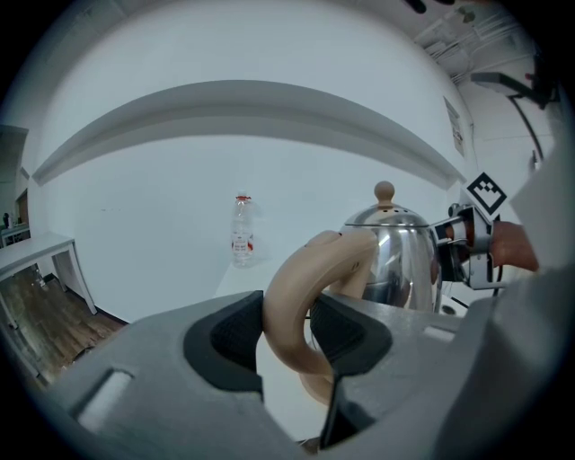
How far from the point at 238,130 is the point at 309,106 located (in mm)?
318

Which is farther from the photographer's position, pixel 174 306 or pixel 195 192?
pixel 174 306

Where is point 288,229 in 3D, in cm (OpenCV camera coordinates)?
(0.5, 0.3, 62.0)

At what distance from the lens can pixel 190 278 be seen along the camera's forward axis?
0.581 metres

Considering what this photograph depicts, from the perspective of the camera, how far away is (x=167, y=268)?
55.1cm

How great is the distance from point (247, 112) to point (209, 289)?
2.843ft

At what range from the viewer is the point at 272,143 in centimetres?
52.7

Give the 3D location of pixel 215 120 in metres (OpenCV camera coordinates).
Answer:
(-0.320, -0.477, 0.461)

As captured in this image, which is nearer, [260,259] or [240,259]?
[240,259]

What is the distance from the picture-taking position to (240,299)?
8.8 cm

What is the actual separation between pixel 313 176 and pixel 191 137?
57.9cm

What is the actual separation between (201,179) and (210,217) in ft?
0.567

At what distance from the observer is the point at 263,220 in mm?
593

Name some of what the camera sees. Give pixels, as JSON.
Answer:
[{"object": "thick beige handle", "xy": [305, 296]}]

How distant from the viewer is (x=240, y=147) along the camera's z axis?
1.671 ft

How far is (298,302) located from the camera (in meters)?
0.093

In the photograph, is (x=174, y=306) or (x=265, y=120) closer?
(x=265, y=120)

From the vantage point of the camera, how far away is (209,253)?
0.576 meters
